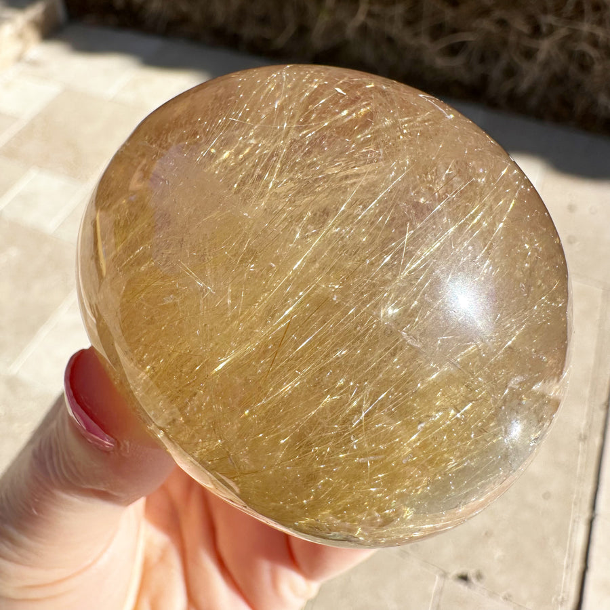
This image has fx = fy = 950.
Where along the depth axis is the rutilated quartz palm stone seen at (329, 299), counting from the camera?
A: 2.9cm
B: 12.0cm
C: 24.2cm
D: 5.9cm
B
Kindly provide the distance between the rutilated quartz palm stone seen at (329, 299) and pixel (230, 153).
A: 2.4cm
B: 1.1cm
A
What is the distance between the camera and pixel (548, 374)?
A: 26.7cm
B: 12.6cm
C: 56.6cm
B
